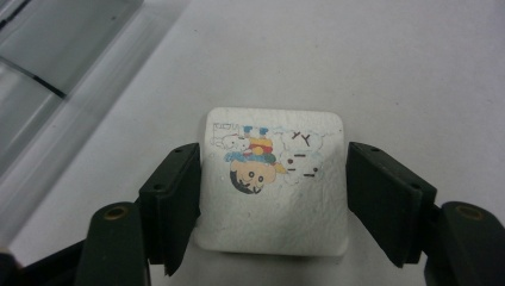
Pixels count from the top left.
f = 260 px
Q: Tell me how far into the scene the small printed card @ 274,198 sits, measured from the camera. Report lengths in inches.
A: Depth: 3.5in.
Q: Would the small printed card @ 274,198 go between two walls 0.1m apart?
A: Yep.
